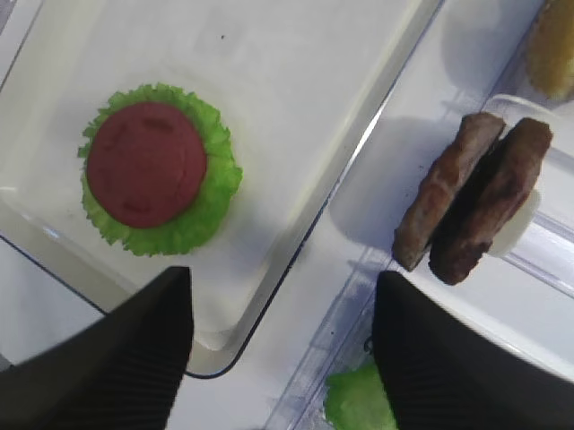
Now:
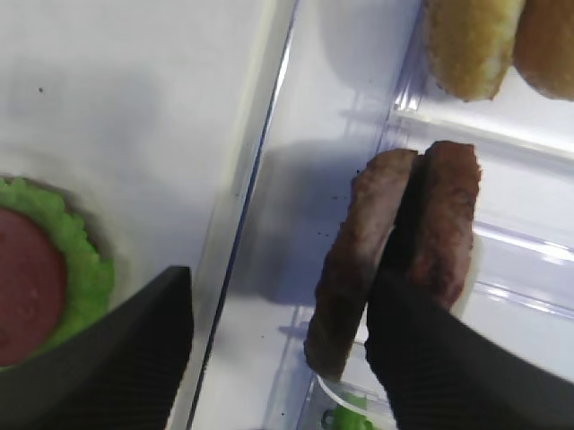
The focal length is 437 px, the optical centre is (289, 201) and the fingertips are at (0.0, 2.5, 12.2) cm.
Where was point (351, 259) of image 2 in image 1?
[455, 162]
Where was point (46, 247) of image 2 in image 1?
[199, 148]
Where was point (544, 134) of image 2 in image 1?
out of view
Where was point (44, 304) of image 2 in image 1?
[185, 186]
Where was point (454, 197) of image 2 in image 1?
[532, 142]
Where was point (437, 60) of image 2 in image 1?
[536, 57]
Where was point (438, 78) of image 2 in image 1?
[531, 75]
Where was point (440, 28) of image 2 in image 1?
[546, 31]
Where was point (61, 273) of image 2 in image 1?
[203, 169]
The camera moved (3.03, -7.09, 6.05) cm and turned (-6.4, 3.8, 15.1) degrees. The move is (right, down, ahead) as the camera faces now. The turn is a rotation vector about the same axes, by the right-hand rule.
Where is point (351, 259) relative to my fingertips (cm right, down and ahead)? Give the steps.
Match in image 1: (455, 162)
Lens distortion: small
With the camera's turn undone = (455, 162) rotated by (6.4, -3.8, -15.1) degrees = (404, 76)
Parallax in y = 76 − 259 = -183 px
Pixels from centre = 76 − 201 = -125 px
Depth = (focal length × move down − pixels from centre × move ahead) ÷ parallax = (437 × (-7.09) − (-125) × 6.05) ÷ (-183) = (-3098.33 − (-756.25)) ÷ (-183) = -2342.08 ÷ (-183) = 12.8 cm
Right of the camera = (x − centre x) × depth ÷ focal length = (351 − 289) × 12.8 ÷ 437 = 1.8 cm
Down from the camera = (y − centre y) × depth ÷ focal length = (259 − 201) × 12.8 ÷ 437 = 1.7 cm
Offset = (right, down, depth) − fingertips = (1.8, 1.7, 12.8) − (0.0, 2.5, 12.2) = (1.8, -0.8, 0.6) cm
Between the fingers? maybe
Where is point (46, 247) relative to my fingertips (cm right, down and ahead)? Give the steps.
Match in image 1: (199, 148)
Lens distortion: small
With the camera's turn undone = (199, 148) rotated by (6.4, -3.8, -15.1) degrees = (149, 127)
Parallax in y = 127 − 247 = -120 px
Pixels from centre = 127 − 201 = -74 px
Depth = (focal length × move down − pixels from centre × move ahead) ÷ parallax = (437 × (-7.09) − (-74) × 6.05) ÷ (-120) = (-3098.33 − (-447.7)) ÷ (-120) = -2650.63 ÷ (-120) = 22.1 cm
Right of the camera = (x − centre x) × depth ÷ focal length = (46 − 289) × 22.1 ÷ 437 = -12.3 cm
Down from the camera = (y − centre y) × depth ÷ focal length = (247 − 201) × 22.1 ÷ 437 = 2.3 cm
Offset = (right, down, depth) − fingertips = (-12.3, 2.3, 22.1) − (0.0, 2.5, 12.2) = (-12.3, -0.2, 9.9) cm
Between the fingers? no
